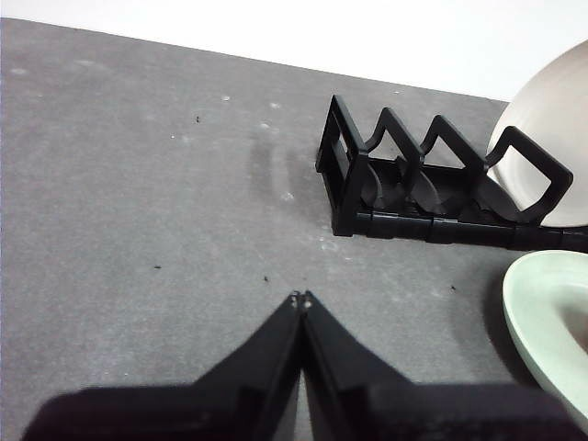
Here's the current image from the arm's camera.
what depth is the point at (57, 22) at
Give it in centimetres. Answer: 66.8
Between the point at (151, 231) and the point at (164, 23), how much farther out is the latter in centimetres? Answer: 36.7
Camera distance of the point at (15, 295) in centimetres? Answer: 24.6
